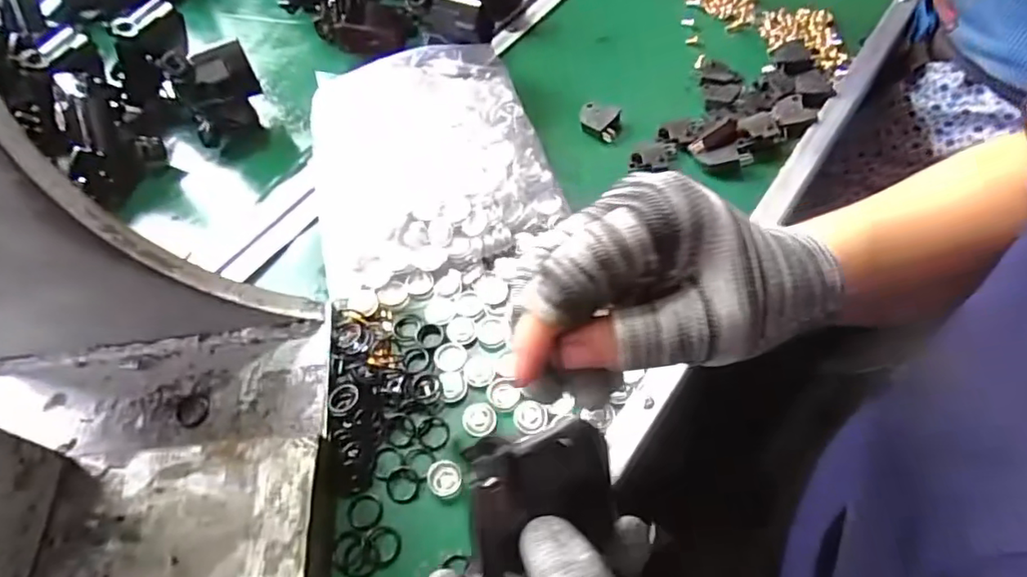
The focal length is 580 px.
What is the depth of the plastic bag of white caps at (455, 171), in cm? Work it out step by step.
Edge pixels: (322, 252), (562, 191)
Actual span ≈ 17.3 cm
Span in the image = √((562 − 322)² + (252 − 191)²) = 248 px
Depth = focal length × actual span ÷ span in the image = 580 × 17.3 ÷ 248 = 40.5 cm
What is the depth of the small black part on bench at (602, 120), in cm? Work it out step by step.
Edge pixels: (579, 122), (620, 122)
Actual span ≈ 3.1 cm
Span in the image = 620 − 579 = 41 px
Depth = focal length × actual span ÷ span in the image = 580 × 3.1 ÷ 41 = 43.9 cm
